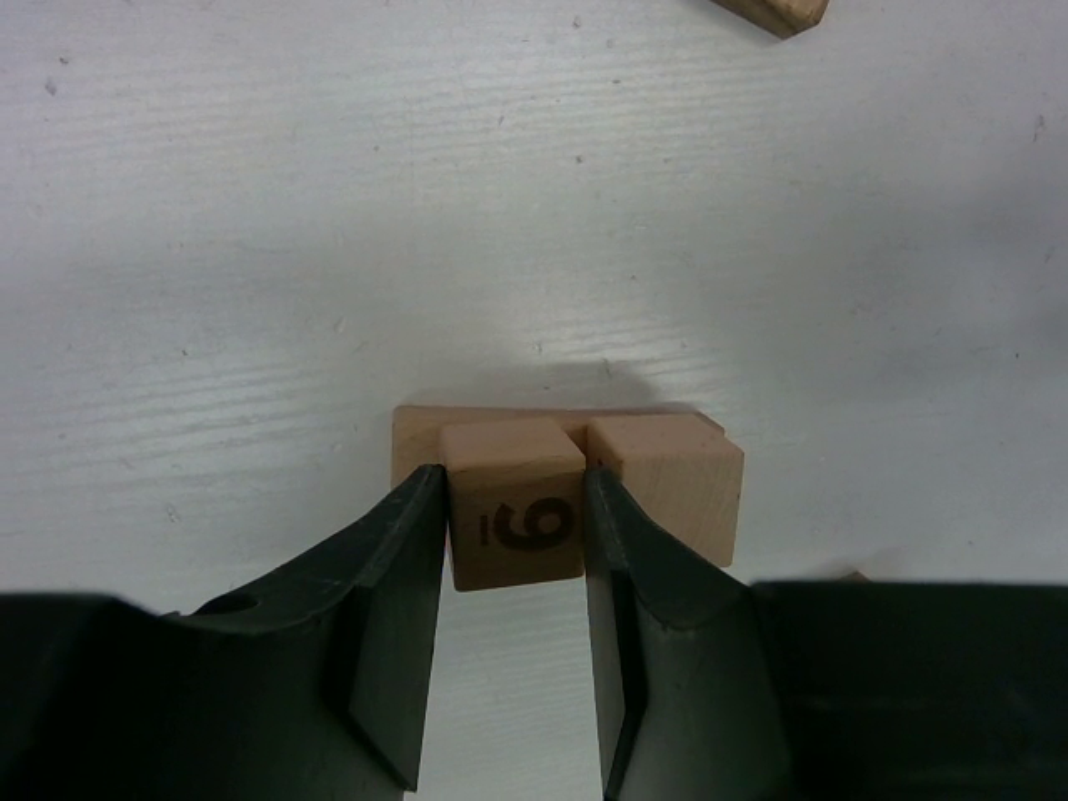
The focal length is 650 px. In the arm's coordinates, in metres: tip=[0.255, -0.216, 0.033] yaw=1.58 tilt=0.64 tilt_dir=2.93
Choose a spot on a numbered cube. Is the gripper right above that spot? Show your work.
Numbered cube: at (518, 471)
Where the gripper would land: (508, 513)
Offset right in the picture ~ 0.001 m
Offset up in the picture ~ 0.013 m
Picture right, in the arm's axes = (cos(yaw), sin(yaw)) = (cos(1.58), sin(1.58)) = (-0.009, 1.000)
Picture up, in the arm's axes = (-sin(yaw), cos(yaw)) = (-1.000, -0.009)
Move = offset right * picture right + offset up * picture up = 0.001 * (-0.009, 1.000) + 0.013 * (-1.000, -0.009) = (-0.013, 0.001) m
Target = tip + move = (0.255, -0.216) + (-0.013, 0.001) = (0.242, -0.215) m
Distance to move = sqrt((-0.013)**2 + 0.001**2) = 0.013 m
Lined up (within 0.02 m)? 0.013 < 0.02, so yes
